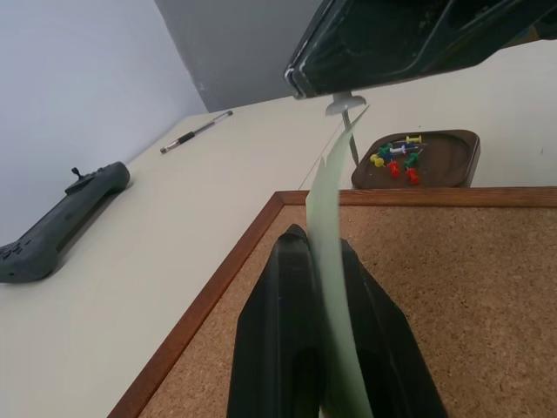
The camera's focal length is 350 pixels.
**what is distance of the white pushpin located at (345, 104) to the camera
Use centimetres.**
Approx. 6.9 cm.

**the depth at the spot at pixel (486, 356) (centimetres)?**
Approx. 14.2 cm.

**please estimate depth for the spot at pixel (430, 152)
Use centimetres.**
Approx. 28.2 cm.

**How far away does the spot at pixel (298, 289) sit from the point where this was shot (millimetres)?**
Approx. 67 mm.

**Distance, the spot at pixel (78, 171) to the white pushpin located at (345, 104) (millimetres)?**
Approx. 588 mm.

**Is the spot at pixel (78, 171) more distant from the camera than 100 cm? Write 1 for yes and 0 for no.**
0

